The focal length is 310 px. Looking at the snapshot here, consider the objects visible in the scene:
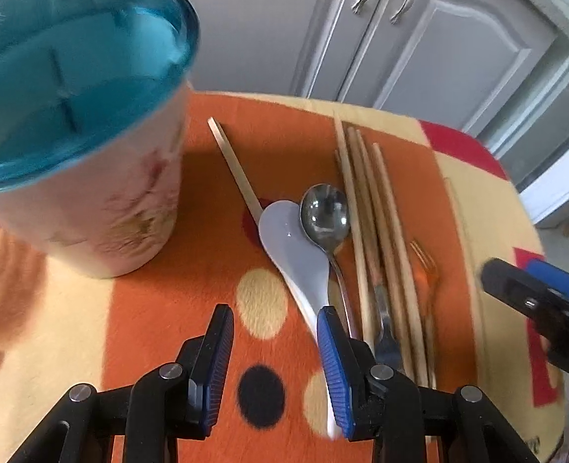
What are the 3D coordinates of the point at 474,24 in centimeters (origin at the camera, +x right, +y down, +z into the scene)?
(35.5, -38.7, 38.9)

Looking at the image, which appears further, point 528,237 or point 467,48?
point 467,48

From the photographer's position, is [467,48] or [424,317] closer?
[424,317]

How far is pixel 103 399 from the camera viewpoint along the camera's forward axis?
66mm

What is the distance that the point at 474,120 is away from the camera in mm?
637

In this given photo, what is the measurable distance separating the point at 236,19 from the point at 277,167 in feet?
1.072

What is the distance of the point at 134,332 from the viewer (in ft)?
0.484

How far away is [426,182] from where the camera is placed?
0.831 ft

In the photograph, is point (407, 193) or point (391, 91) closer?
point (407, 193)

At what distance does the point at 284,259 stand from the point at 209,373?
107 millimetres

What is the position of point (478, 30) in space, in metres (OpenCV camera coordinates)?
(0.372, -0.384, 0.399)

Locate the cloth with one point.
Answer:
(189, 440)

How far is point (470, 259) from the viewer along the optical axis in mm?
226

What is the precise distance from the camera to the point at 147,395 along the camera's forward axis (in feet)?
0.209

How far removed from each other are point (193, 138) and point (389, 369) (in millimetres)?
204

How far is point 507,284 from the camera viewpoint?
118 millimetres

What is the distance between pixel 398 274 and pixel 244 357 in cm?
11.5

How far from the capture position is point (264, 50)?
1.456 feet
